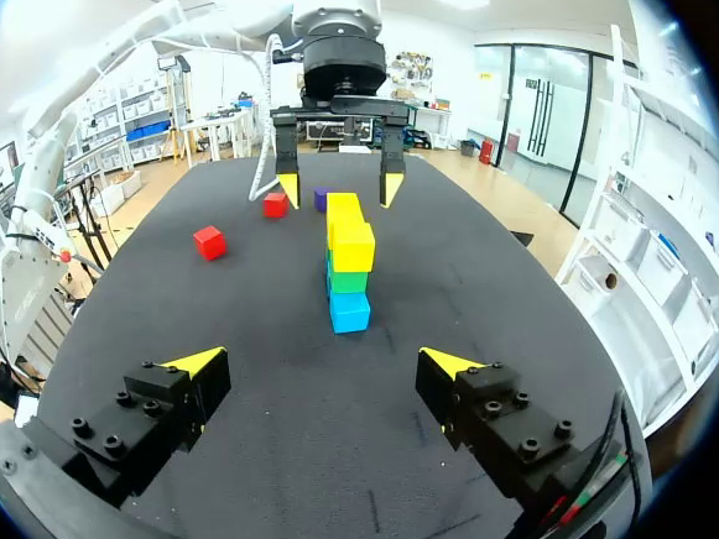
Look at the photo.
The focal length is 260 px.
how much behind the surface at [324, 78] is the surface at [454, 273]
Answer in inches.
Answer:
Roughly 6.1in.
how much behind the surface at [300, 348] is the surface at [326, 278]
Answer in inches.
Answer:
Roughly 2.9in.
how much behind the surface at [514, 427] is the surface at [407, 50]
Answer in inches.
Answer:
Roughly 127.8in.
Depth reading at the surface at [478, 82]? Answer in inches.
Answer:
Roughly 148.2in.
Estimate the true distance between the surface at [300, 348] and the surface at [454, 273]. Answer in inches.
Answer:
Roughly 8.3in.
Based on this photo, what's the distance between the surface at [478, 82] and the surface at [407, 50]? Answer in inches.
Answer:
Roughly 62.0in.
